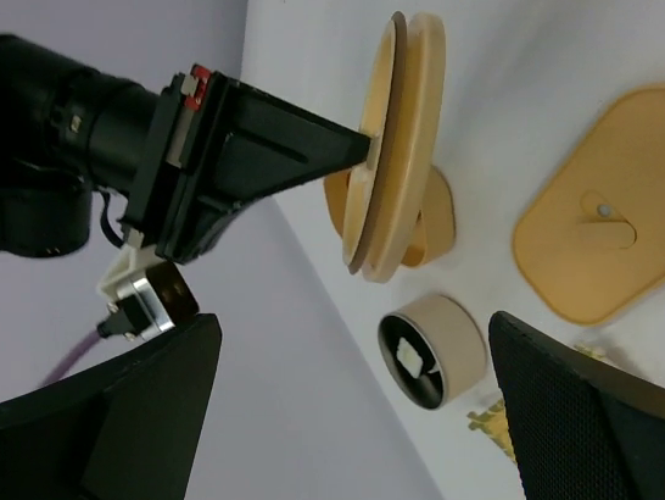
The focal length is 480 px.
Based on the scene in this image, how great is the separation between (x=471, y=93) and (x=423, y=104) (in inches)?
9.93

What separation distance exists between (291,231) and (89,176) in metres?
0.600

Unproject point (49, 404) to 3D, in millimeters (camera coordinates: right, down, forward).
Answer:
(-48, 26, 81)

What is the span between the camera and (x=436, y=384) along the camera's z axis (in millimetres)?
513

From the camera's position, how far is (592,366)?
0.096 m

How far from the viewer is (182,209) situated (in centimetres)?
24.9

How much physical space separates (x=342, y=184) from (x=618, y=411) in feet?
1.777

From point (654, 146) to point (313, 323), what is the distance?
1.945 ft

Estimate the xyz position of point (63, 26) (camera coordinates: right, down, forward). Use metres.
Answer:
(-0.358, -0.298, 0.650)

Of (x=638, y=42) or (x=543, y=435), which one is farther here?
(x=638, y=42)

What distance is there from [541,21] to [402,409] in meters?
0.560

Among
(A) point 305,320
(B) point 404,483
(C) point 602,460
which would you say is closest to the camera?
(C) point 602,460

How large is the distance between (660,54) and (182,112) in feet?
0.878

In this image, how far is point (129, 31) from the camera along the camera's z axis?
0.697 metres

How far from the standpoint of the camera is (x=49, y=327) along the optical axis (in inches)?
27.34

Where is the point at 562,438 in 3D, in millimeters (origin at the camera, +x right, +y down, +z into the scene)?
(47, 39, 94)

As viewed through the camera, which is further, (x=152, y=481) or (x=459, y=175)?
(x=459, y=175)

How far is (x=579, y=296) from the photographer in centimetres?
36.2

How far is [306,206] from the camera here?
77.3 cm

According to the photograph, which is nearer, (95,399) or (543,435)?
(95,399)

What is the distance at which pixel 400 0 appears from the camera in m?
0.436

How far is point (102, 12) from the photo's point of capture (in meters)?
0.659

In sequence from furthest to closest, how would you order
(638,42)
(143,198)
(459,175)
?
(459,175), (638,42), (143,198)
